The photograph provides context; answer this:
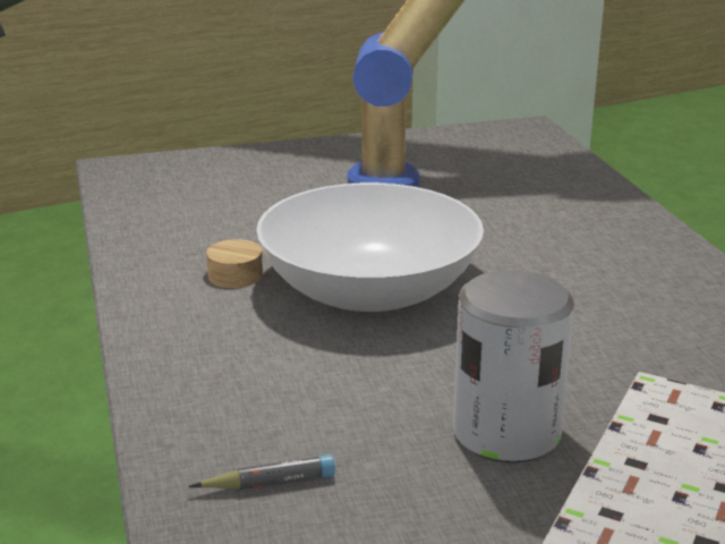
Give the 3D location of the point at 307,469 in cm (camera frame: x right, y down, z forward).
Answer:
(-3.5, 12.7, 72.0)

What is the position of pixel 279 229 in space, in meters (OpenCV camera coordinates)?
(-0.073, -0.037, 0.979)

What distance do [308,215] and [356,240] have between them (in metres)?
0.049

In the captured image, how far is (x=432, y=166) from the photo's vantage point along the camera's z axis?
1224 mm

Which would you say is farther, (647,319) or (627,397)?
(647,319)

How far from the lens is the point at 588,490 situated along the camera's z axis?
634 millimetres

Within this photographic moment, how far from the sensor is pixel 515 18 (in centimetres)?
287.2

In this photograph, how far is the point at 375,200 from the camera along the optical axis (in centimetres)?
102.6

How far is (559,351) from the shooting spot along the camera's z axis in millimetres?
713

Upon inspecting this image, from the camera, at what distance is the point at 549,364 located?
711mm

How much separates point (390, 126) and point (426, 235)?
0.132 metres

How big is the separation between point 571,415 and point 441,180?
444 millimetres

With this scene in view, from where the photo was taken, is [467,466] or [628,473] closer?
[628,473]

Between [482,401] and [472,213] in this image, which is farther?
[472,213]

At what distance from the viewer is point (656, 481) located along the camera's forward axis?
2.104ft

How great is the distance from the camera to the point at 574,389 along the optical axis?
0.824 meters

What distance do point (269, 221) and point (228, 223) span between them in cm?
13.1

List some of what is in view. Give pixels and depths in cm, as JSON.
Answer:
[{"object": "marker", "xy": [272, 474], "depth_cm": 71.5}, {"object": "bowl", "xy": [369, 244], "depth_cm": 101.7}, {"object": "can", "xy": [511, 365], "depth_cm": 70.6}, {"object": "cylinder", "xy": [235, 263], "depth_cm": 95.7}]
